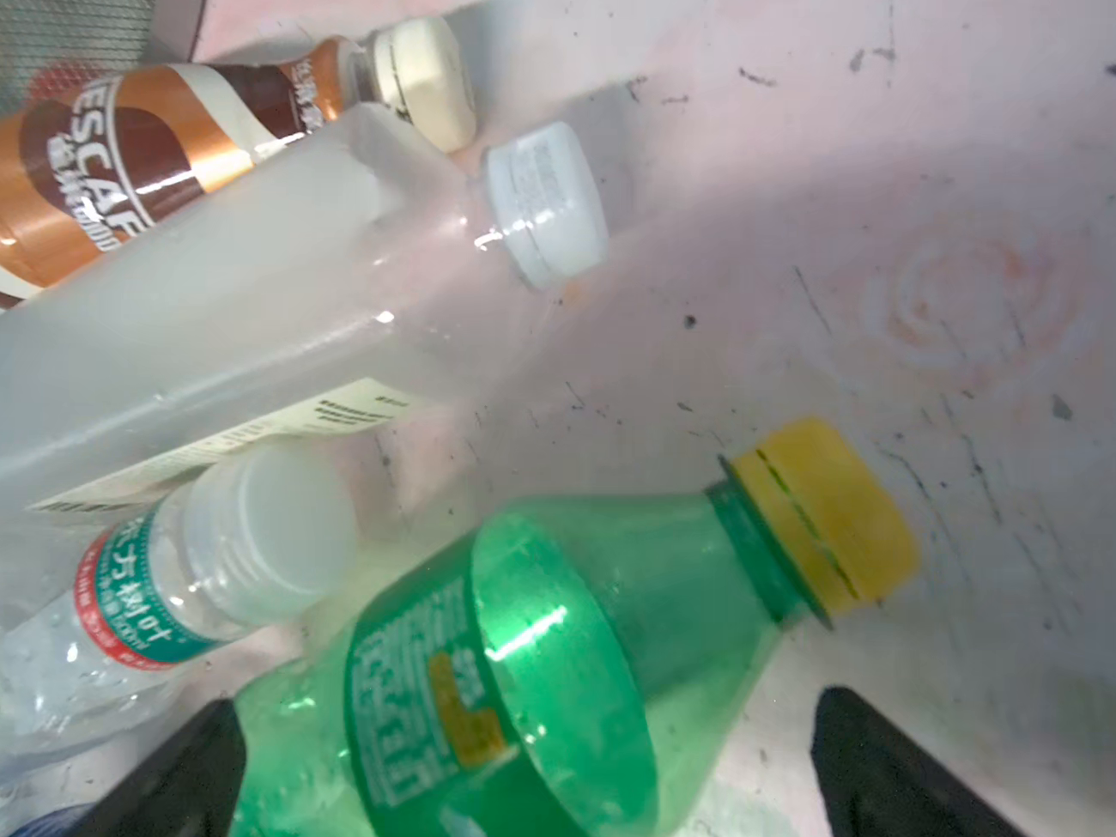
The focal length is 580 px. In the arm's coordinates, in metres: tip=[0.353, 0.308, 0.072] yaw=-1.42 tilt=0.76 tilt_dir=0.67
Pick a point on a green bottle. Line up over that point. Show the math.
Green bottle: at (532, 657)
Where the gripper would land: (516, 724)
Gap right in the image ≈ 0.005 m
Gap up in the image ≈ 0.010 m
Image right, in the arm's axes = (cos(yaw), sin(yaw)) = (cos(-1.42), sin(-1.42)) = (0.150, -0.989)
Image up, in the arm's axes = (-sin(yaw), cos(yaw)) = (0.989, 0.150)
Move = gap right · image right + gap up · image up = 0.005 · (0.150, -0.989) + 0.010 · (0.989, 0.150) = (0.011, -0.003) m
Target = tip + move = (0.353, 0.308) + (0.011, -0.003) = (0.364, 0.305) m
Distance to move = √(0.011² + (-0.003)²) = 0.011 m
Lined up to begin with (within 0.02 m)? 0.011 < 0.02, so yes
